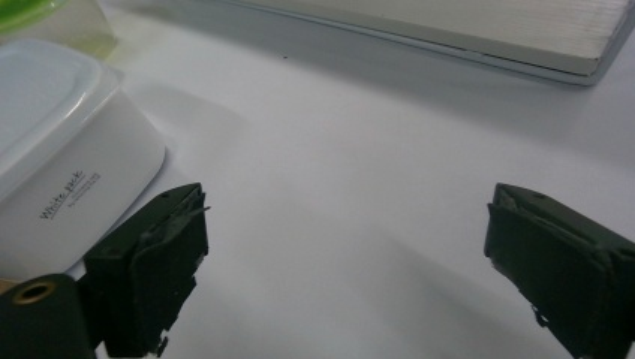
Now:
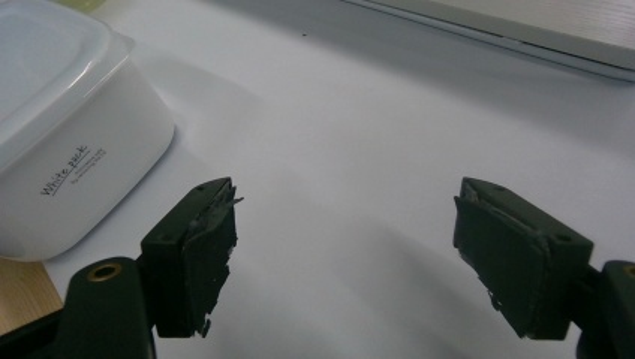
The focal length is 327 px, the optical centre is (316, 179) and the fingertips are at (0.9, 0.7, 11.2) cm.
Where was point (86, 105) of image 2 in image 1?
[80, 133]
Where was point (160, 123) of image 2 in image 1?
[151, 146]
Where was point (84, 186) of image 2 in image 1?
[81, 208]
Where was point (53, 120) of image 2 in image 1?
[50, 148]
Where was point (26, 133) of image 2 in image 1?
[25, 162]
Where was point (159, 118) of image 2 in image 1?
[150, 142]
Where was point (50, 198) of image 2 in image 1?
[48, 221]
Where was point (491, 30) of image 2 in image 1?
[456, 45]
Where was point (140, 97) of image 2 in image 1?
[131, 123]
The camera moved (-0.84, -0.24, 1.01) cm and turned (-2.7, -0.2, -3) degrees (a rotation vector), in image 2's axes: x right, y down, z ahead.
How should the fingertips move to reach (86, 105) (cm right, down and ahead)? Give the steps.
Same point in image 1: (80, 133)
Lens distortion: small
Corrected for the turn = (80, 133) rotated by (2.7, 0.2, 3) degrees = (83, 105)
Disparity in x = 83 - 86 = -3 px, too small to triangulate
Estimated depth ≈ 13.3 cm
Right of the camera = (x - centre x) · depth / focal length = (86 - 316) · 13.3 / 327 = -9.4 cm
Down from the camera = (y - centre y) · depth / focal length = (105 - 179) · 13.3 / 327 = -3.0 cm
From the fingertips = (right, down, depth) - fingertips = (-9.4, -3.0, 13.3) - (0.9, 0.7, 11.2) = (-10.3, -3.7, 2.1) cm
Between the fingers? no
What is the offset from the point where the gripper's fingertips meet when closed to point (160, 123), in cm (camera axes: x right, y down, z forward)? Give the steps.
Same point in image 1: (151, 146)
Lens distortion: small
Corrected for the turn = (151, 146) rotated by (2.7, 0.2, 3) degrees = (154, 122)
Disparity in x = 154 - 160 = -6 px, too small to triangulate
Estimated depth ≈ 17.5 cm
Right of the camera = (x - centre x) · depth / focal length = (160 - 316) · 17.5 / 327 = -8.3 cm
Down from the camera = (y - centre y) · depth / focal length = (123 - 179) · 17.5 / 327 = -3.0 cm
From the fingertips = (right, down, depth) - fingertips = (-8.3, -3.0, 17.5) - (0.9, 0.7, 11.2) = (-9.2, -3.7, 6.3) cm
Between the fingers? no
